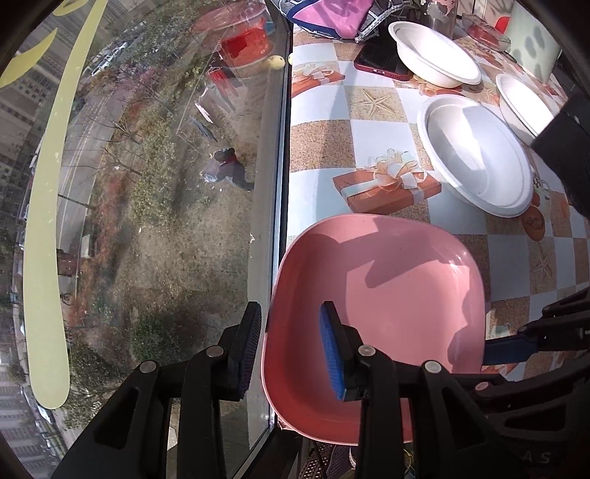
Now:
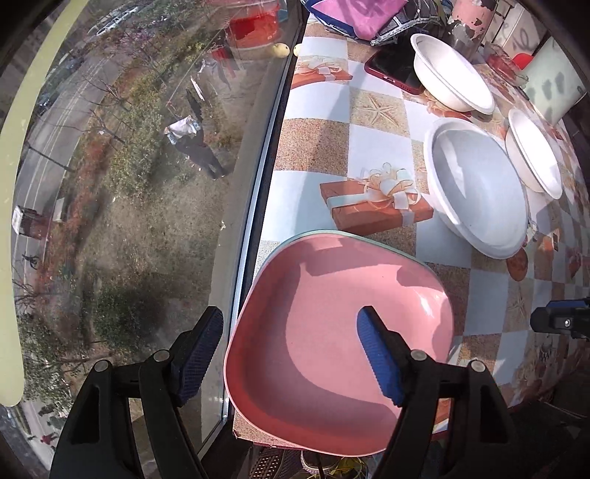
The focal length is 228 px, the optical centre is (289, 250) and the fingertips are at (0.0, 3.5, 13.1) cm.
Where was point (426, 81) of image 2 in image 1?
[412, 66]
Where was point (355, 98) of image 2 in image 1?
[351, 96]
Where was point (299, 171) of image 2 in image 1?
[312, 170]
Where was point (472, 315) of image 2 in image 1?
[496, 280]
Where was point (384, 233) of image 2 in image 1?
[398, 212]
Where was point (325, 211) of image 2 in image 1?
[341, 201]
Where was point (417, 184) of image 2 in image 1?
[422, 163]
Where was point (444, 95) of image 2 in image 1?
[431, 75]
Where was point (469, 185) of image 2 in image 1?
[472, 155]
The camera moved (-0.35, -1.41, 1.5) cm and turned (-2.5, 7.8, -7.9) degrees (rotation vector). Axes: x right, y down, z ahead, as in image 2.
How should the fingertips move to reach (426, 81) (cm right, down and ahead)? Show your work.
Same point in image 1: (412, 66)
Lens distortion: too large to triangulate
Estimated depth ≈ 16.3 cm
Right of the camera ≈ 15.0 cm
Down from the camera ≈ -18.5 cm
Offset = (right, down, depth) − fingertips = (15.0, -18.5, 16.3) − (0.0, 3.5, 13.1) = (15.0, -22.0, 3.2) cm
Between the fingers? no
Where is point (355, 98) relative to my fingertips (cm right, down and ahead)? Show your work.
Same point in image 1: (351, 96)
Lens distortion: too large to triangulate
Estimated depth ≈ 18.3 cm
Right of the camera ≈ 6.6 cm
Down from the camera ≈ -15.1 cm
Offset = (right, down, depth) − fingertips = (6.6, -15.1, 18.3) − (0.0, 3.5, 13.1) = (6.6, -18.6, 5.2) cm
Between the fingers? no
